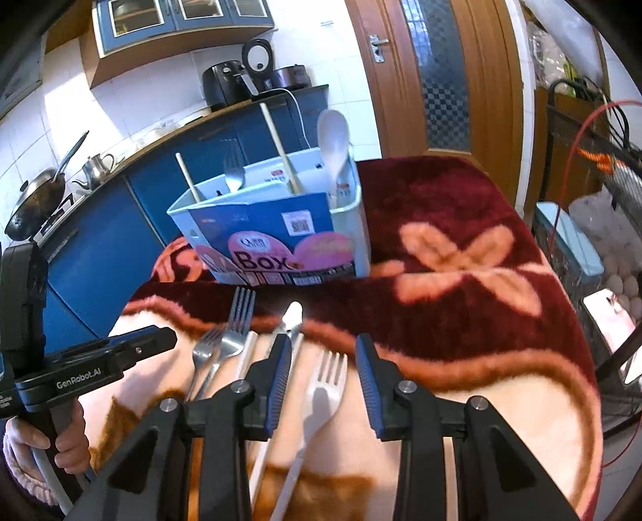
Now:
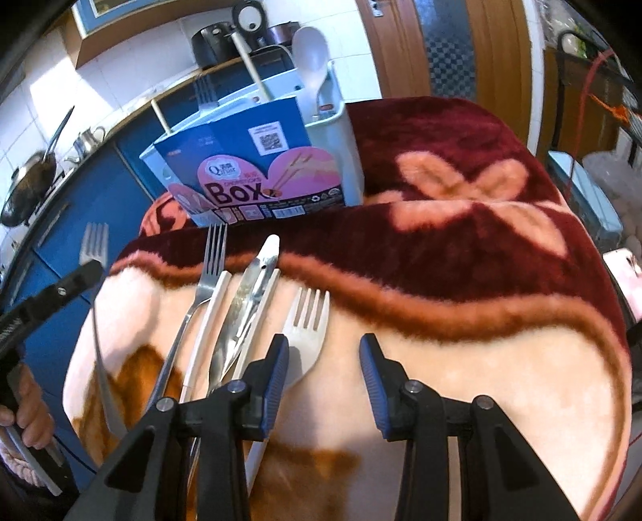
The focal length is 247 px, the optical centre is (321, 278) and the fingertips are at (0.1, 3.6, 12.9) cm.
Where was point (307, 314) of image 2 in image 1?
[329, 371]
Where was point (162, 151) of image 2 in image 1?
[195, 217]
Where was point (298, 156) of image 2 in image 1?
[322, 239]
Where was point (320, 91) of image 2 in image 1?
[340, 173]
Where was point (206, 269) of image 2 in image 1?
[231, 327]
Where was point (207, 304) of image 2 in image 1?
[234, 358]
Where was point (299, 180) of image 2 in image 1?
[320, 257]
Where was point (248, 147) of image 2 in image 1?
[279, 228]
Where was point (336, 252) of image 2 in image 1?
[351, 320]
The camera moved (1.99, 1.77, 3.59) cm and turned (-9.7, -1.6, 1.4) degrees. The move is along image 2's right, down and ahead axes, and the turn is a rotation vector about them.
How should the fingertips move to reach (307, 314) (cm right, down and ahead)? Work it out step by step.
Match in image 1: (329, 371)
Lens distortion: small
With the camera's turn undone = (329, 371) rotated by (9.7, 1.6, -1.4) degrees = (337, 326)
Shift in x = 337 - 307 = 30 px
Pixels from centre = 337 - 321 = 16 px
Depth = (focal length × move right - pixels from centre × move ahead) / shift = (247 × 1.99 - 16 × 3.59) / 30 = (491.53 - 57.44) / 30 = 434.09 / 30 = 14.5 cm
Right of the camera = (x - centre x) × depth / focal length = (307 - 321) × 14.5 / 247 = -0.8 cm
Down from the camera = (y - centre y) × depth / focal length = (314 - 278) × 14.5 / 247 = 2.1 cm
Offset = (right, down, depth) - fingertips = (-0.8, 2.1, 14.5) - (0.1, 3.6, 12.9) = (-0.9, -1.5, 1.6) cm
If I closed now, would that point be between the fingertips? no
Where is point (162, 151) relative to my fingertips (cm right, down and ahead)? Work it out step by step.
Match in image 1: (195, 217)
Lens distortion: too large to triangulate
Estimated depth ≈ 14.3 cm
Right of the camera ≈ -12.4 cm
Down from the camera ≈ -9.9 cm
Offset = (right, down, depth) - fingertips = (-12.4, -9.9, 14.3) - (0.1, 3.6, 12.9) = (-12.5, -13.5, 1.4) cm
If I closed now, would that point be between the fingertips? no
